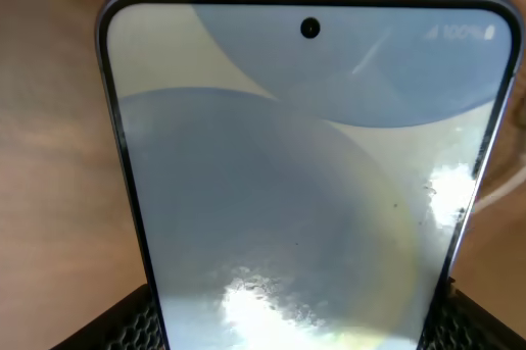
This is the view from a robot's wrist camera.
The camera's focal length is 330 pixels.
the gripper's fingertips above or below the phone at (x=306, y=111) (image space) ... below
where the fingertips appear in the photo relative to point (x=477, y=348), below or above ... above
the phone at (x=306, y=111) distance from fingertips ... 0.059 m
